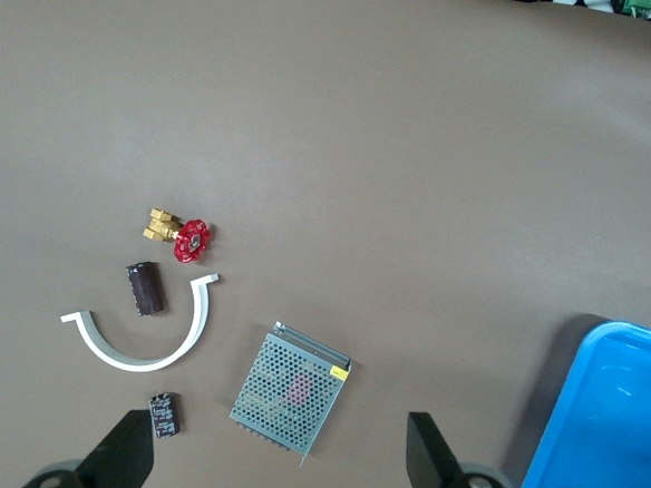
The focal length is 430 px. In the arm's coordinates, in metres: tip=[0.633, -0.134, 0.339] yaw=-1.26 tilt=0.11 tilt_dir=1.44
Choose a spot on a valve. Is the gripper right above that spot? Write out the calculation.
Valve: pixel (177, 234)
Where the gripper would land: (329, 313)
Gap right in the image ≈ -0.161 m
Gap up in the image ≈ 0.095 m
Image right, in the arm's axes = (cos(yaw), sin(yaw)) = (cos(-1.26), sin(-1.26)) = (0.306, -0.952)
Image up, in the arm's axes = (-sin(yaw), cos(yaw)) = (0.952, 0.306)
Move = gap right * image right + gap up * image up = -0.161 * (0.306, -0.952) + 0.095 * (0.952, 0.306) = (0.041, 0.182) m
New position = tip + move = (0.633, -0.134) + (0.041, 0.182) = (0.674, 0.048) m
Distance to move = sqrt(0.041^2 + 0.182^2) = 0.187 m
Lined up (within 0.02 m)? 0.187 >= 0.02, so no
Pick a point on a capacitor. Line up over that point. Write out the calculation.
Capacitor: pixel (147, 288)
Where the gripper would land: (329, 313)
Gap right in the image ≈ -0.211 m
Gap up in the image ≈ 0.034 m
Image right, in the arm's axes = (cos(yaw), sin(yaw)) = (cos(-1.26), sin(-1.26)) = (0.306, -0.952)
Image up, in the arm's axes = (-sin(yaw), cos(yaw)) = (0.952, 0.306)
Move = gap right * image right + gap up * image up = -0.211 * (0.306, -0.952) + 0.034 * (0.952, 0.306) = (-0.032, 0.211) m
New position = tip + move = (0.633, -0.134) + (-0.032, 0.211) = (0.601, 0.077) m
Distance to move = sqrt((-0.032)^2 + 0.211^2) = 0.213 m
Lined up before moving (within 0.02 m)? 0.213 >= 0.02, so no
